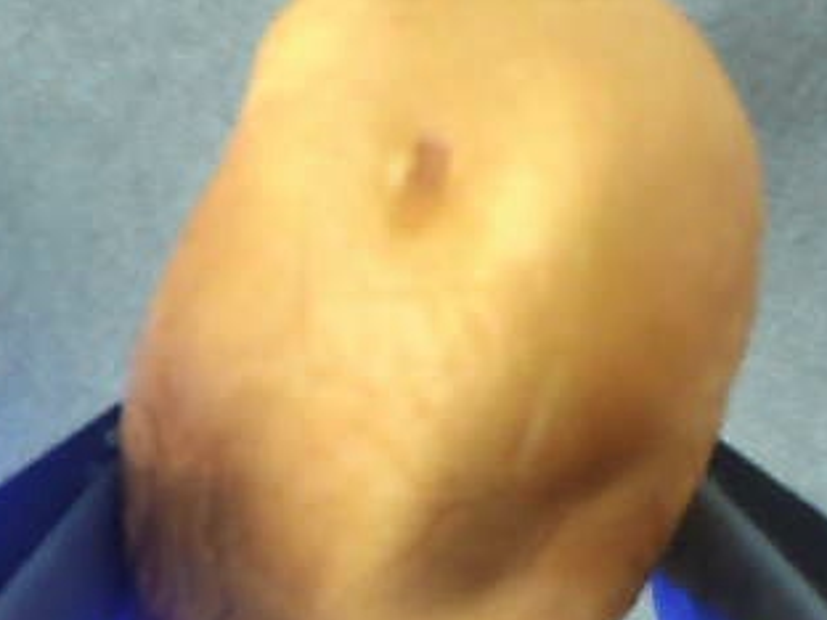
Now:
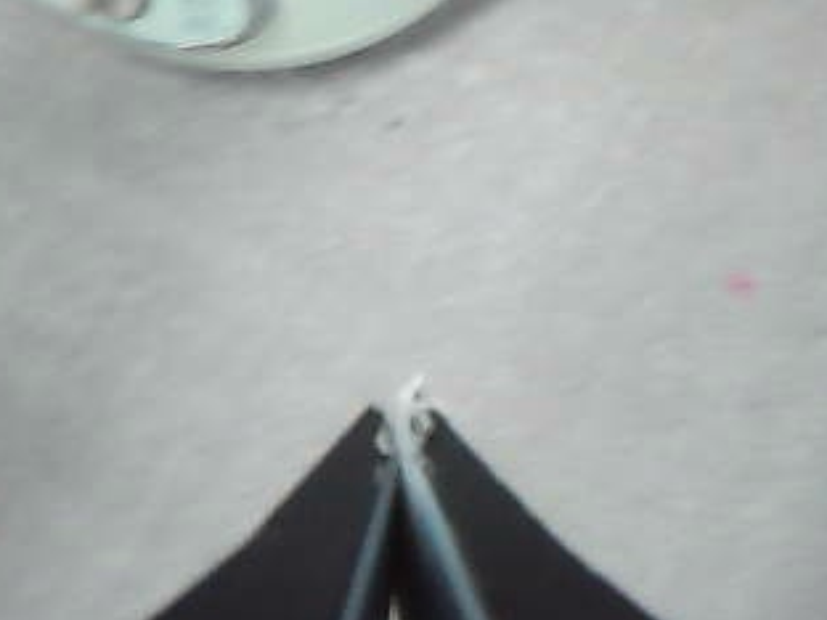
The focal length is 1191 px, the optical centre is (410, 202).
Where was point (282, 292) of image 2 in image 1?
hidden
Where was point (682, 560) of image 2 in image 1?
out of view
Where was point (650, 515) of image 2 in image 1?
out of view
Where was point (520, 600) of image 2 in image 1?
on the gripper
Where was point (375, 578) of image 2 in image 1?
on the gripper
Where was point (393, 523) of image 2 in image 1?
on the gripper
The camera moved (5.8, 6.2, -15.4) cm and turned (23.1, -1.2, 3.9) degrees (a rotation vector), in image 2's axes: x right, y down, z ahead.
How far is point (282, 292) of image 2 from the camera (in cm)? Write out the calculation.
In image 1: hidden, so can't triangulate
Estimated depth ≈ 47.9 cm
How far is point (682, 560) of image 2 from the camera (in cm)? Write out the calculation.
In image 1: out of view, so can't triangulate
Estimated depth ≈ 43.3 cm
